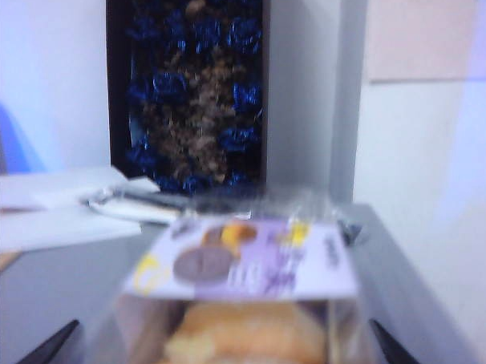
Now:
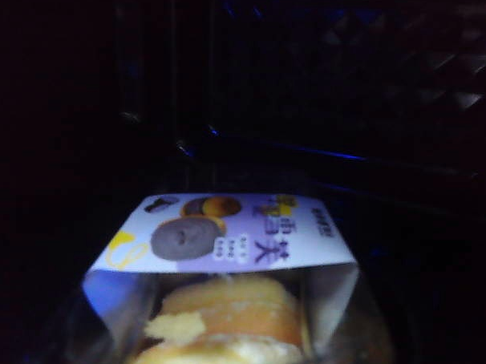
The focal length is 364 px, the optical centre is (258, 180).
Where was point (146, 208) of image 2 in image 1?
on the gripper
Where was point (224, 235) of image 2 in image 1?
moved
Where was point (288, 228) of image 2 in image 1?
moved
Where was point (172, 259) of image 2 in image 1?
moved
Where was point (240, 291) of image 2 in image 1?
moved
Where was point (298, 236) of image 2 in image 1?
moved
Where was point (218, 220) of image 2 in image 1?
moved
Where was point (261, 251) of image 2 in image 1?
moved
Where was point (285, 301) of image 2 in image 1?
moved
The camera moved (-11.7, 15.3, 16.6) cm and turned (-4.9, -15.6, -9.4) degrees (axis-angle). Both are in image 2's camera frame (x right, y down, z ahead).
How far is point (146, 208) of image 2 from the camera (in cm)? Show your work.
In image 1: it moves with the camera, so can't triangulate
Estimated depth ≈ 10.9 cm
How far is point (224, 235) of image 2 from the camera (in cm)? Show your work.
In image 1: it moved, so can't triangulate
Estimated depth ≈ 9.7 cm
